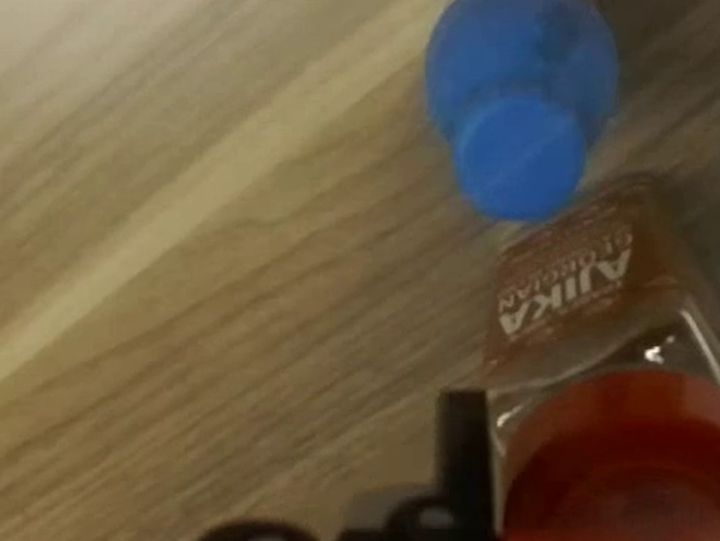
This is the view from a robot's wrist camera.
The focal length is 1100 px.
[request] I need to know which is nearer the camera, the brown jar-like bottle at [592, 280] or pixel [349, 289]. Reply in plain English.
[reply] The brown jar-like bottle at [592, 280] is nearer the lens.
[request] Camera distance of pixel [145, 537]? Reply in plain English.
[reply] I'd say 304mm.
[request] Estimate how far from the lens pixel [33, 334] is. Reply in plain English.
[reply] About 286mm.
